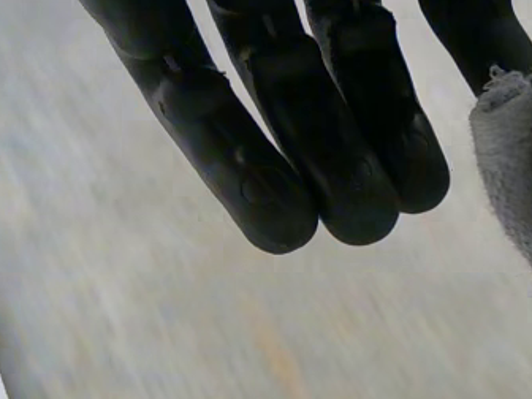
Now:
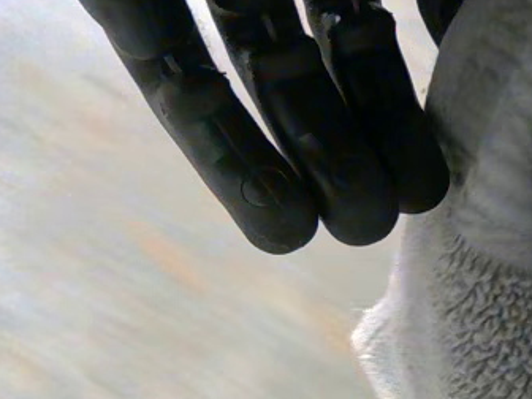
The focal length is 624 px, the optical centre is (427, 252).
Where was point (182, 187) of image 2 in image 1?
[315, 306]
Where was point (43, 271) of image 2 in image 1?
[167, 343]
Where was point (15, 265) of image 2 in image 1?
[145, 329]
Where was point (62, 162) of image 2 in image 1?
[216, 249]
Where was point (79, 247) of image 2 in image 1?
[206, 332]
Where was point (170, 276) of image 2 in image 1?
[279, 385]
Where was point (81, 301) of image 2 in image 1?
[192, 383]
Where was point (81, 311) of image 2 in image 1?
[189, 392]
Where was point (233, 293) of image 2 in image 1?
out of view
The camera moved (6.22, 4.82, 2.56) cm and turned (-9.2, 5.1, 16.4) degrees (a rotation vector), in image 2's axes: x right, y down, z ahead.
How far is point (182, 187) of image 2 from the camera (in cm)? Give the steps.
In image 1: (315, 306)
Lens distortion: small
With the camera's turn undone = (315, 306) rotated by (9.2, -5.1, -16.4) degrees = (264, 245)
Shift in x = 264 - 182 = 82 px
Pixels from centre = 264 - 427 = -163 px
Depth = (focal length × move right - pixels from centre × move ahead) / shift = (624 × 6.22 - (-163) × 2.56) / 82 = (3881.28 - (-417.28)) / 82 = 4298.56 / 82 = 52.4 cm
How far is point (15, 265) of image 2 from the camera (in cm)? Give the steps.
In image 1: (145, 329)
Lens distortion: too large to triangulate
Depth ≈ 52.7 cm
